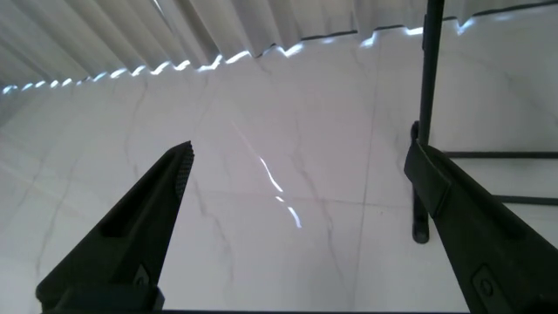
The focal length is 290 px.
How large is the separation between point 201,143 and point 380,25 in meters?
0.944

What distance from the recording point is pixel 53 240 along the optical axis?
1.194 m

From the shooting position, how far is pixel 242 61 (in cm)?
146.1

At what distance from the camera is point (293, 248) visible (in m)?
0.838

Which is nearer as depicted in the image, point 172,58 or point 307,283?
point 307,283

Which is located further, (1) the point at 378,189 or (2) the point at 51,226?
(2) the point at 51,226

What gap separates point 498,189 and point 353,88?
0.595 m

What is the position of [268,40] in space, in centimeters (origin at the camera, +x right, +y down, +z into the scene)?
(-3.5, -58.8, 141.0)

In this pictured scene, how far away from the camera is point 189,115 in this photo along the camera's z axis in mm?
1352

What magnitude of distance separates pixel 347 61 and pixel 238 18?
0.532m

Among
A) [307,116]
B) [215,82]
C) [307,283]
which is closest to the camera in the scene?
[307,283]

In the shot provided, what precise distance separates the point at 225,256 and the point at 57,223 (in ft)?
2.925

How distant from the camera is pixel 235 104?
1292 mm

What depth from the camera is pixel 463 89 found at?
97.7cm

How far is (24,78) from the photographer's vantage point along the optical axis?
2020 millimetres

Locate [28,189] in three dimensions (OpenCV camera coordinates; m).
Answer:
(-1.277, 0.163, 1.446)

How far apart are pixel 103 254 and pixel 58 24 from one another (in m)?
1.968

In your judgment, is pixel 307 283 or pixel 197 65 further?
pixel 197 65

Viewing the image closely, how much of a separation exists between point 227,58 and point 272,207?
930mm

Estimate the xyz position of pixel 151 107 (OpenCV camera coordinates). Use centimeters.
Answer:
(-65.8, -26.7, 148.9)

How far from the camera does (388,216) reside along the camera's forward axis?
810mm

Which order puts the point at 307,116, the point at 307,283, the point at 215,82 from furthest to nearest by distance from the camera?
the point at 215,82, the point at 307,116, the point at 307,283

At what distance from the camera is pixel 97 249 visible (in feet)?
0.417
